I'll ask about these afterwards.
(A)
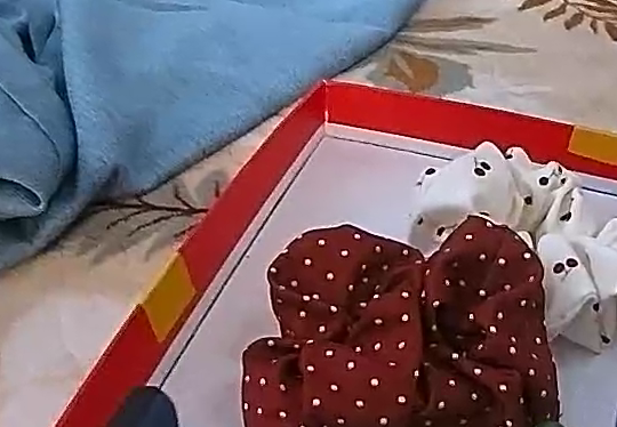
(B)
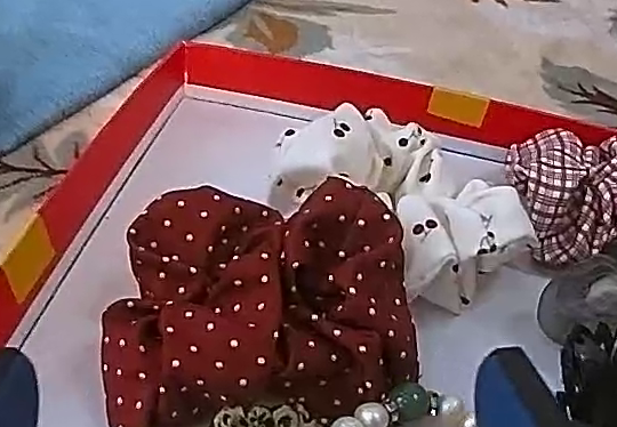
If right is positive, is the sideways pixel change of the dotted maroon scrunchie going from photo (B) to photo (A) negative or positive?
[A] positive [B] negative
A
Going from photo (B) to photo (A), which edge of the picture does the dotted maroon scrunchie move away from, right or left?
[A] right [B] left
B
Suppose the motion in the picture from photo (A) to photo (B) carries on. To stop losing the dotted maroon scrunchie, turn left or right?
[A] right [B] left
B
